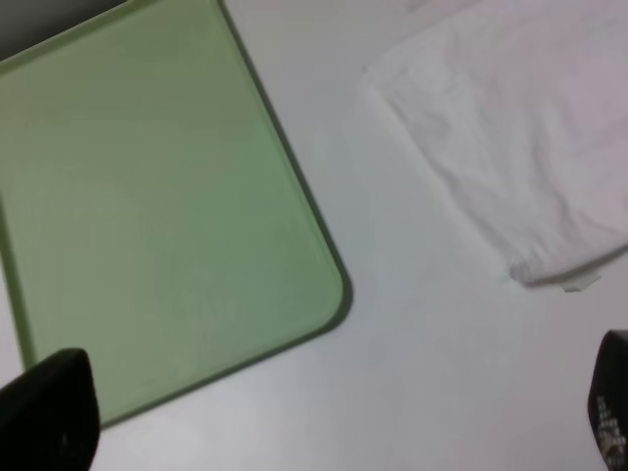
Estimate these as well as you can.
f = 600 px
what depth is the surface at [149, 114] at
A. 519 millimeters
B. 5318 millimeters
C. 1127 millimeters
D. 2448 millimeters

A. 519 millimeters

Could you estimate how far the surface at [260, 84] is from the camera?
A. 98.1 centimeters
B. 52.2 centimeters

B. 52.2 centimeters

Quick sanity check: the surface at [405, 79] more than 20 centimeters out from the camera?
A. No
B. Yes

B. Yes

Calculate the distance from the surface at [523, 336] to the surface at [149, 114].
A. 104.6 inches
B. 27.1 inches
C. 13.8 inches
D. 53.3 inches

C. 13.8 inches

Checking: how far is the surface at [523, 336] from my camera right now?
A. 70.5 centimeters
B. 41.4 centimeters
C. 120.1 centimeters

B. 41.4 centimeters

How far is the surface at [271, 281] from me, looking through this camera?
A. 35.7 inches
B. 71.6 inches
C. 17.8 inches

C. 17.8 inches

